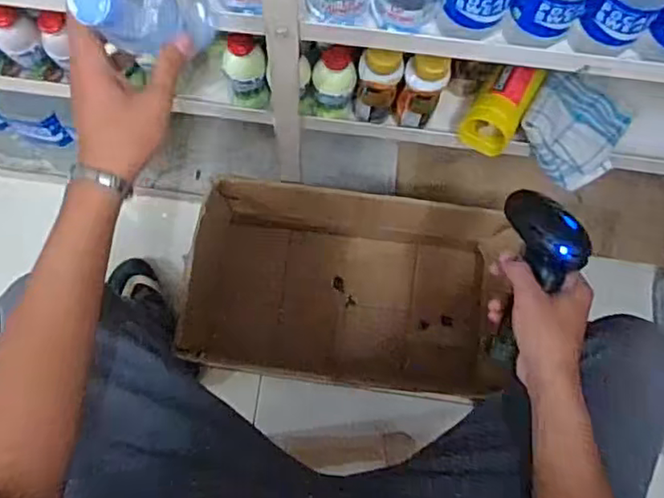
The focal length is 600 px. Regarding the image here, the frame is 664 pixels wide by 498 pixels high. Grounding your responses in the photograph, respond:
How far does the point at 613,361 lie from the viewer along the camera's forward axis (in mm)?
617

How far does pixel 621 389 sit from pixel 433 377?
574mm

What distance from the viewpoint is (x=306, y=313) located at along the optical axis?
1.145 metres

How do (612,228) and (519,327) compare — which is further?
(612,228)

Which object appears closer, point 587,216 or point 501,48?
point 501,48

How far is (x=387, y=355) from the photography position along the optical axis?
116.4cm

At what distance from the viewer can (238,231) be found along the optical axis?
3.540 ft

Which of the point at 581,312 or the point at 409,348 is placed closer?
the point at 581,312

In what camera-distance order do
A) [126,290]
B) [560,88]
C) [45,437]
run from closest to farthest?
[45,437], [560,88], [126,290]

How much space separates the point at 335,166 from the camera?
3.853ft

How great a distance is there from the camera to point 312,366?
1148 millimetres

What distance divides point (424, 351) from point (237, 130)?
0.572 metres

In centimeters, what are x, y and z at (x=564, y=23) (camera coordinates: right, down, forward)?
(20.8, -20.1, 55.0)

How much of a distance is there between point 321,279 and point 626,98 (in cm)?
57.9

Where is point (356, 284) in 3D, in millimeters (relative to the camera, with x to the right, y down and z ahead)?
(46, 68, 1146)

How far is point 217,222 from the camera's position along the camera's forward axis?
1.067 metres

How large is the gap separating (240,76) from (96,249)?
13.69 inches

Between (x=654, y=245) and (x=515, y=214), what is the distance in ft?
2.083

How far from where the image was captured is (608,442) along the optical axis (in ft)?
1.955

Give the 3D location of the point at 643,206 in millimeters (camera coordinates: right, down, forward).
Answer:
(551, -75, 1097)

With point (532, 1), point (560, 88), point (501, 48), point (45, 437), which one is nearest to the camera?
point (45, 437)

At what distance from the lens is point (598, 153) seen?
76.0cm

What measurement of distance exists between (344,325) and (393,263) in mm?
151
